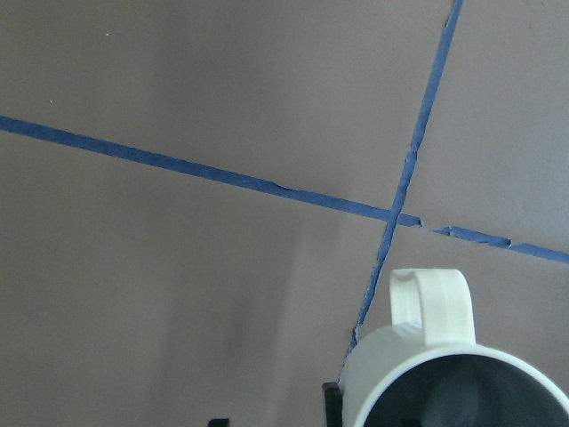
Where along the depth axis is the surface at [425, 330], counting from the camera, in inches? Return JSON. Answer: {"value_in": 8}
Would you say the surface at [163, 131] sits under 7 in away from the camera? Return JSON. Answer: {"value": false}
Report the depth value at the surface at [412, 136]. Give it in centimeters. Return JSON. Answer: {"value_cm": 35}
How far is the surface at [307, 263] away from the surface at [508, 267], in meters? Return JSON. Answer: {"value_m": 0.20}
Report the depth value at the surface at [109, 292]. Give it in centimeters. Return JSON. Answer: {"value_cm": 33}
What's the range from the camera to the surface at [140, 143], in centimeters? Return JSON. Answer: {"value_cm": 31}
